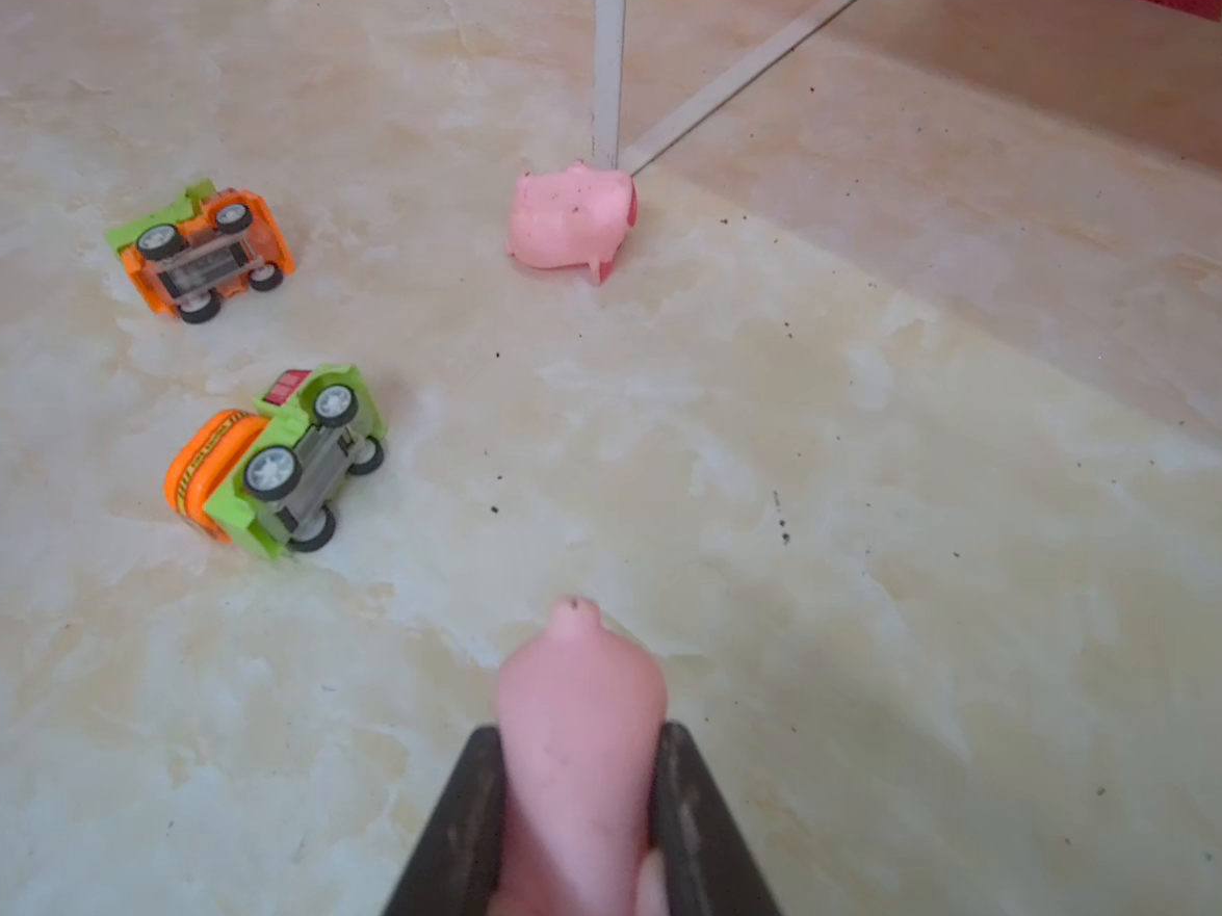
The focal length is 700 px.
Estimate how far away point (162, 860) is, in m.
0.146
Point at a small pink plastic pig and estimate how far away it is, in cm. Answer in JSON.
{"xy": [569, 208], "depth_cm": 22.4}
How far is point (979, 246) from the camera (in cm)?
24.9
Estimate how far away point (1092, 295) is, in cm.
23.3
